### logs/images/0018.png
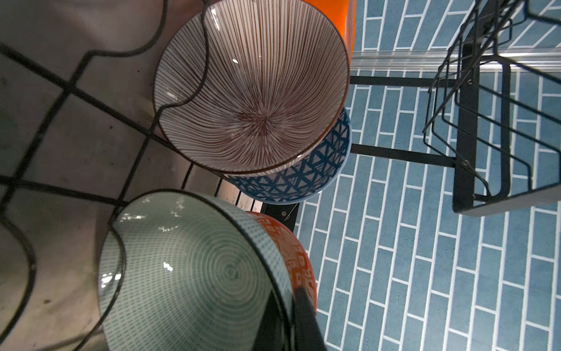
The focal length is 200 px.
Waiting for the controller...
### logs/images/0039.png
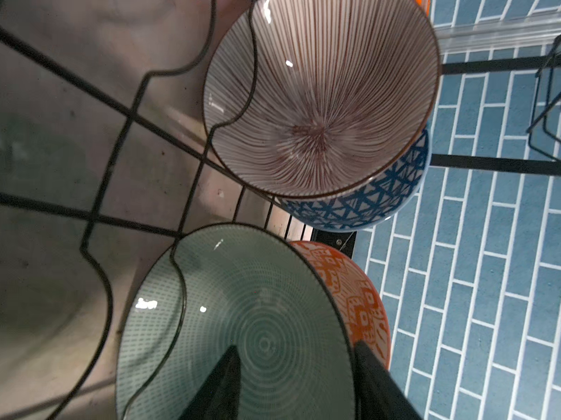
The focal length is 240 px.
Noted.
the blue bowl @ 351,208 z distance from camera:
16.5 cm
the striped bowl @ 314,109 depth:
15.8 cm
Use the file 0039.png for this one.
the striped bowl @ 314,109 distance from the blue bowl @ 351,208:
6.7 cm
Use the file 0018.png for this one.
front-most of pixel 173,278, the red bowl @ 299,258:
Pixel 173,278
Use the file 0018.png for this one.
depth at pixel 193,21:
13.4 cm
